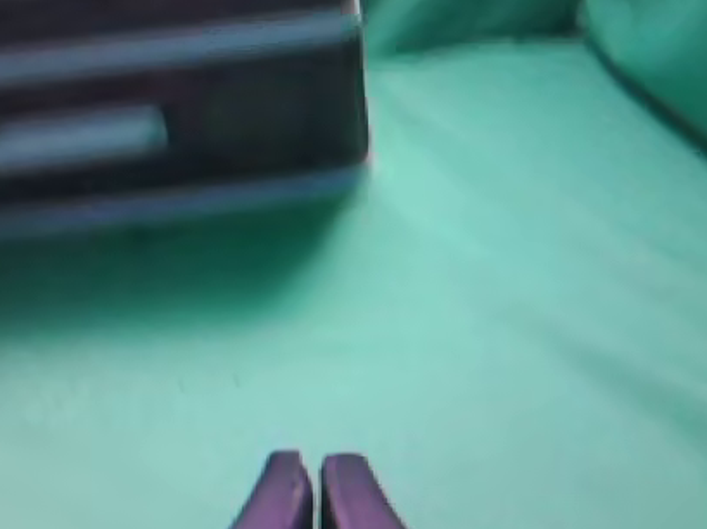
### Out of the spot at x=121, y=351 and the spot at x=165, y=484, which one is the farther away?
The spot at x=121, y=351

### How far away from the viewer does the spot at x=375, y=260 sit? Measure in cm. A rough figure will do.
45 cm

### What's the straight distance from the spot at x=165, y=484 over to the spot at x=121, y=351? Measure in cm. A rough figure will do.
9 cm

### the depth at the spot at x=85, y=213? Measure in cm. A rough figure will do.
51 cm

